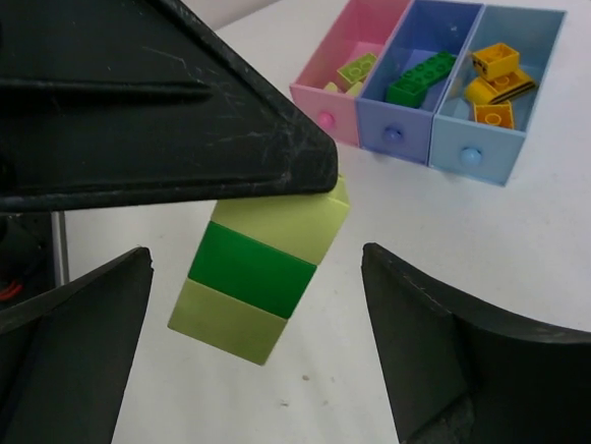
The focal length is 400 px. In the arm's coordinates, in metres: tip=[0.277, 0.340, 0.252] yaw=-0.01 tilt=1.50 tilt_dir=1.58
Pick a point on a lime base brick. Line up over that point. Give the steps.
Lime base brick: pixel (205, 316)
Spot straight below the gripper: (256, 254)
Error right in the image ≈ -0.010 m
Error up in the image ≈ -0.029 m
Image right, in the arm's axes = (cos(yaw), sin(yaw)) = (cos(-0.01), sin(-0.01)) = (1.000, -0.010)
Image up, in the arm's axes = (-sin(yaw), cos(yaw)) = (0.010, 1.000)
Move = error right × image right + error up × image up = -0.010 × (1.000, -0.010) + (-0.029) × (0.010, 1.000) = (-0.010, -0.029) m
Target = tip + move = (0.277, 0.340) + (-0.010, -0.029) = (0.267, 0.311) m
Distance to move = √((-0.010)² + (-0.029)²) = 0.031 m
Lined up to begin with (within 0.02 m)? 0.031 ≥ 0.02, so no
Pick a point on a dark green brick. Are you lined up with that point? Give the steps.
Dark green brick: pixel (238, 266)
Spot straight below the gripper: (256, 254)
Error right in the image ≈ 0.003 m
Error up in the image ≈ -0.020 m
Image right, in the arm's axes = (cos(yaw), sin(yaw)) = (cos(-0.01), sin(-0.01)) = (1.000, -0.010)
Image up, in the arm's axes = (-sin(yaw), cos(yaw)) = (0.010, 1.000)
Move = error right × image right + error up × image up = 0.003 × (1.000, -0.010) + (-0.020) × (0.010, 1.000) = (0.003, -0.020) m
Target = tip + move = (0.277, 0.340) + (0.003, -0.020) = (0.280, 0.320) m
Distance to move = √(0.003² + (-0.020)²) = 0.02022 m
Lined up (within 0.02 m)? 0.02022 ≥ 0.02, so no
